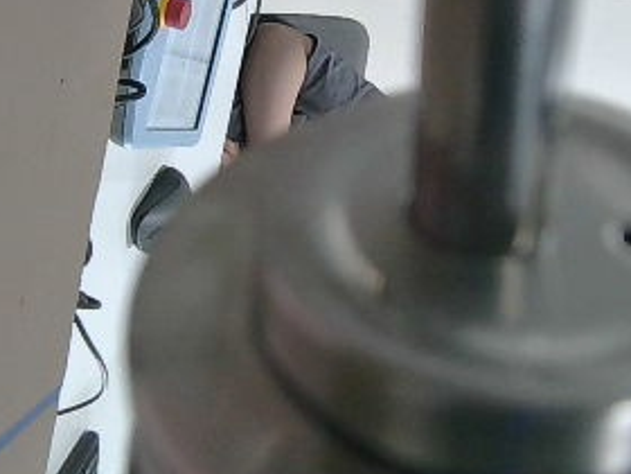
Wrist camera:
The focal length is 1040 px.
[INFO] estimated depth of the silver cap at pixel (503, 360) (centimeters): 9.7
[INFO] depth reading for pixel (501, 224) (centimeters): 10.6
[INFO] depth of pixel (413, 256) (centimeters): 10.9
